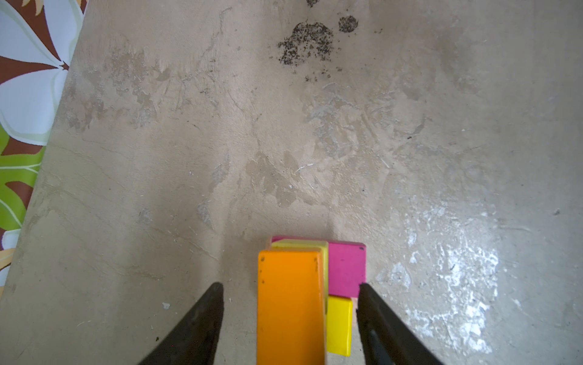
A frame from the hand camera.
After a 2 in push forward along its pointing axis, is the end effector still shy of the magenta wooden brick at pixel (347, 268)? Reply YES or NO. NO
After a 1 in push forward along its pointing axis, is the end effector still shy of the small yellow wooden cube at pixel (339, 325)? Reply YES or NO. NO
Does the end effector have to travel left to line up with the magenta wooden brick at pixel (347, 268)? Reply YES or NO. NO
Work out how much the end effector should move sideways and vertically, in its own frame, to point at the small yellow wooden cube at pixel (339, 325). Right: 3.0 cm, down: 4.0 cm
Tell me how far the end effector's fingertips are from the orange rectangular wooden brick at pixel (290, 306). Around 0.6 cm
